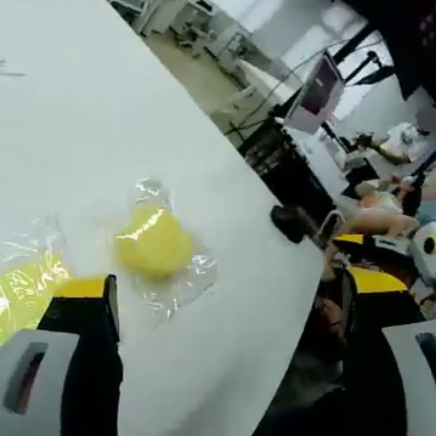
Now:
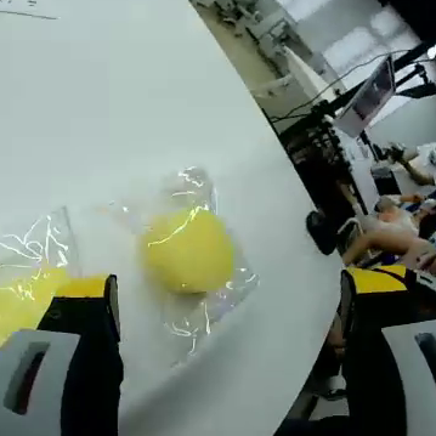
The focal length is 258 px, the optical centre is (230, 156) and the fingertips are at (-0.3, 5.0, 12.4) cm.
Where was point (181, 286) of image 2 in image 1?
[151, 271]
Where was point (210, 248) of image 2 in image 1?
[172, 240]
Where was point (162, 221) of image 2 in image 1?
[130, 222]
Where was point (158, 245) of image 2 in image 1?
[128, 241]
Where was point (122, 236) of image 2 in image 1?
[99, 234]
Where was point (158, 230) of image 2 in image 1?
[127, 229]
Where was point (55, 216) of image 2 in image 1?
[47, 221]
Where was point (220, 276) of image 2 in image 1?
[182, 261]
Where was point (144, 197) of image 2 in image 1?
[113, 205]
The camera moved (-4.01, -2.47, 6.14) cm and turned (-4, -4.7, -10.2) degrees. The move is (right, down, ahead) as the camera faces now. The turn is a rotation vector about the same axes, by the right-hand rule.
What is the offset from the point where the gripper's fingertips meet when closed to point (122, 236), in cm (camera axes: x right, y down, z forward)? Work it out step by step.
Match in image 1: (99, 234)
Lens distortion: significant, but it mostly cancels in the depth
Without the rotation = (99, 234) rotated by (4, 4.7, 10.2) degrees = (117, 191)
Disparity in y = 191 − 236 = -45 px
Pixels from centre = 191 − 156 = 35 px
Depth = (focal length × move down − pixels from centre × move ahead) / disparity = (258 × (-2.47) − 35 × 6.14) / (-45) = (-637.26 − 214.9) / (-45) = -852.16 / (-45) = 18.9 cm
Right of the camera ≈ -8.8 cm
Down from the camera ≈ 6.5 cm
From the fingertips = (right, down, depth) − fingertips = (-8.8, 6.5, 18.9) − (-0.3, 5.0, 12.4) = (-8.5, 1.5, 6.5) cm
Would the fingertips close on that exact spot? no
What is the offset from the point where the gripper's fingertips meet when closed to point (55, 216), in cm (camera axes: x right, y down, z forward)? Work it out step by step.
Match in image 1: (47, 221)
Lens distortion: too large to triangulate
Depth ≈ 15.7 cm
Right of the camera ≈ -13.2 cm
Down from the camera ≈ 4.5 cm
From the fingertips = (right, down, depth) − fingertips = (-13.2, 4.5, 15.7) − (-0.3, 5.0, 12.4) = (-12.9, -0.5, 3.3) cm
Would the fingertips close on that exact spot? no
